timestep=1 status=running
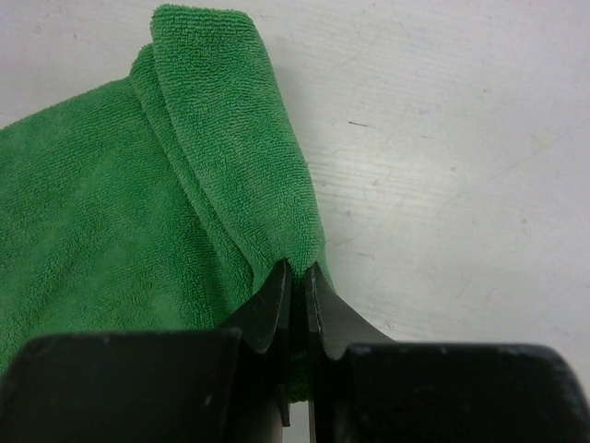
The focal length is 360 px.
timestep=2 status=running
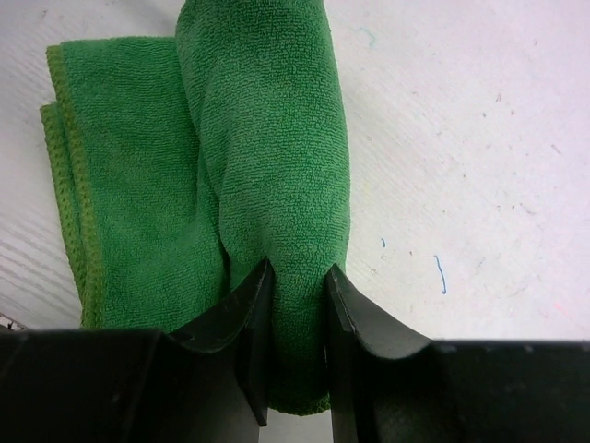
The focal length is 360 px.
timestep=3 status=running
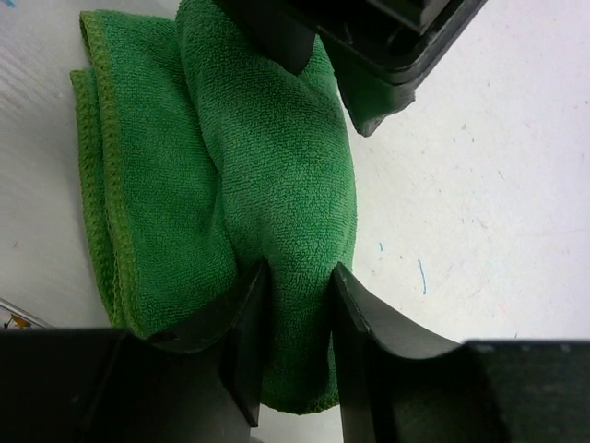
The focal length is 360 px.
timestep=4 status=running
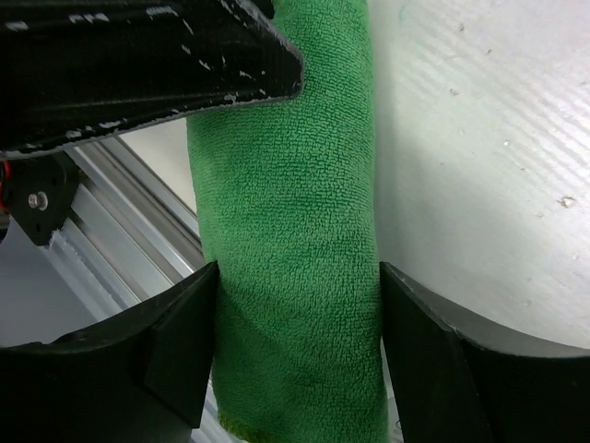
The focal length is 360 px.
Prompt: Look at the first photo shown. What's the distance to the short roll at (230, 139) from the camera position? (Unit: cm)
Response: 14.5 cm

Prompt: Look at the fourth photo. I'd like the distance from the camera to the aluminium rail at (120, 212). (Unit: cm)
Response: 23.3 cm

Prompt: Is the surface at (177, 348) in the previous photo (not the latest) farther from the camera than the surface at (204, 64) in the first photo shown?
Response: no

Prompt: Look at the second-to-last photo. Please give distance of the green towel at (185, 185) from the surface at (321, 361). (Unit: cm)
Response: 9.2 cm

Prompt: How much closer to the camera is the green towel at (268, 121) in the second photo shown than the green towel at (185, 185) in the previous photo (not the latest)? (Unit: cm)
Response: 2.2 cm

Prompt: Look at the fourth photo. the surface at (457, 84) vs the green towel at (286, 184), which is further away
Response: the surface at (457, 84)

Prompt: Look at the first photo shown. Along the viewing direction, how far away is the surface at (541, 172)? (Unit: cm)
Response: 18.2 cm

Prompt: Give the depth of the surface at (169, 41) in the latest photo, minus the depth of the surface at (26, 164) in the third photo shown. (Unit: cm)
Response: -4.9 cm

